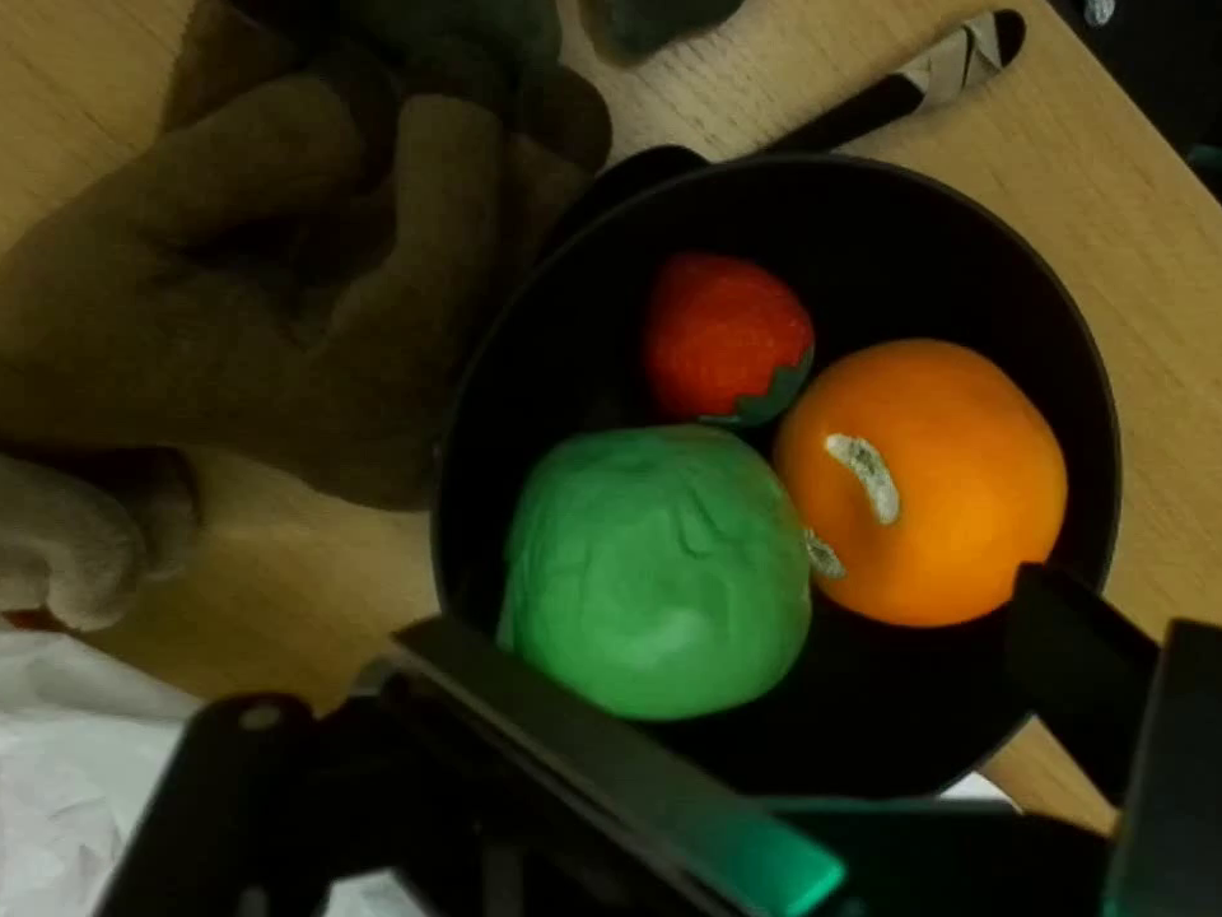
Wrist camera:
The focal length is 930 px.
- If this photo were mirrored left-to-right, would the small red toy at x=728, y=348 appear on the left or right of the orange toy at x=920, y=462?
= right
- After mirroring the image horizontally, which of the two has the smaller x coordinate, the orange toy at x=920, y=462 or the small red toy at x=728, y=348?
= the orange toy
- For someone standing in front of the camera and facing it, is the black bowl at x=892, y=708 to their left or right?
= left
